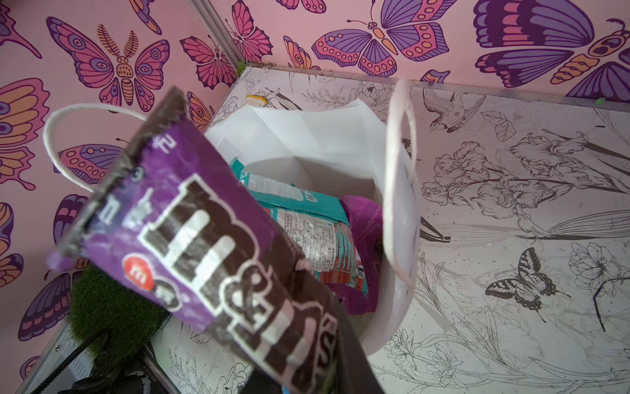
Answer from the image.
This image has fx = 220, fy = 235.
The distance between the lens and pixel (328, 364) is 6.7 cm.
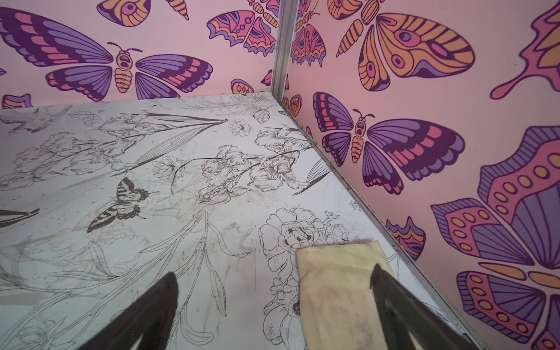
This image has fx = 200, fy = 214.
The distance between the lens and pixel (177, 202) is 30.5 cm.
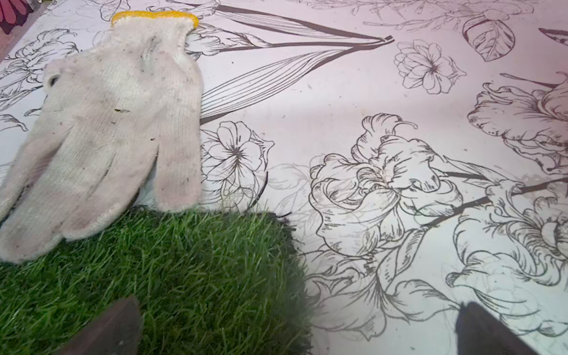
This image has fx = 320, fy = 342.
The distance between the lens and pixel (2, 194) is 18.6 cm.
